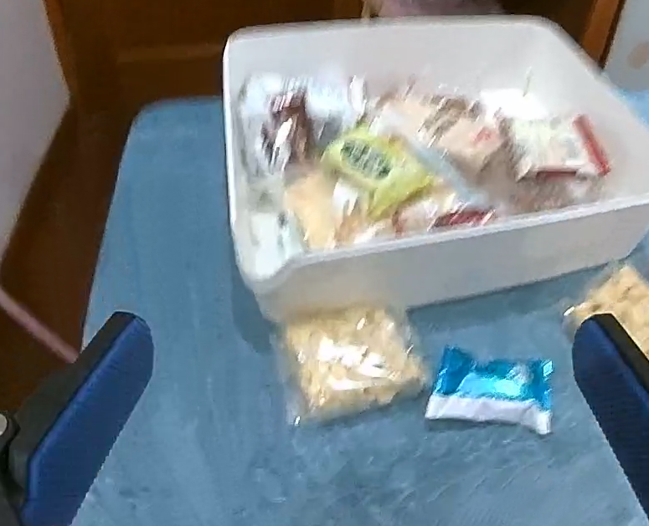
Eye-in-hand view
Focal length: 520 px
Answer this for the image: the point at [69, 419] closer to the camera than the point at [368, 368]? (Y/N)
Y
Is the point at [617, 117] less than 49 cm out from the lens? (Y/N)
Y
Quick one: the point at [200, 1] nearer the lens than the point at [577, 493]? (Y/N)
N
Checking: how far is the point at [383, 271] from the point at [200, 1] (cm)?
128.3 cm
